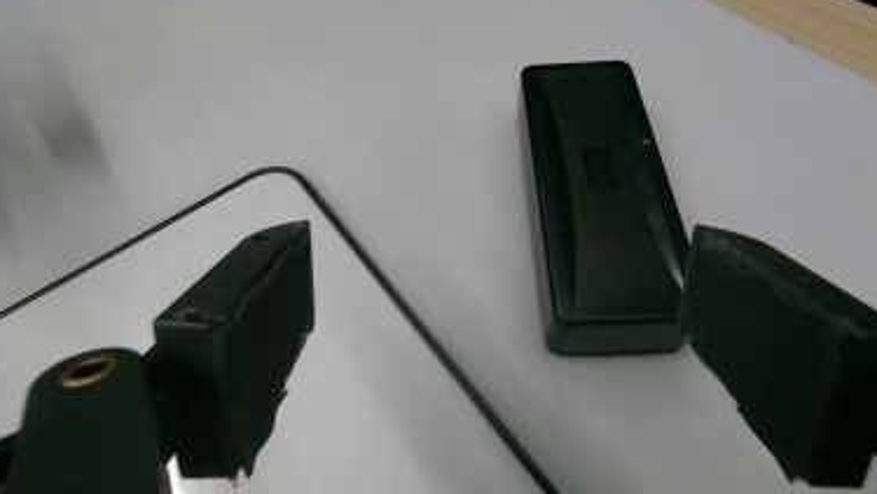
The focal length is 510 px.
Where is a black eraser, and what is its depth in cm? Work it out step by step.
Pixel: (609, 239)
Edge pixels: (532, 216), (672, 200)
Size in pixels = √((672 − 532)² + (216 − 200)²) = 141 px
Actual size ≈ 4.9 cm
Distance from the camera = focal length × actual size / size in pixels = 510 × 4.9 / 141 = 17.7 cm
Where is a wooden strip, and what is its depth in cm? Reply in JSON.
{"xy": [861, 36], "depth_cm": 28.7}
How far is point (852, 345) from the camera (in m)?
0.062
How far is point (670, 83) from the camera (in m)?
0.253
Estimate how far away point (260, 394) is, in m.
0.075
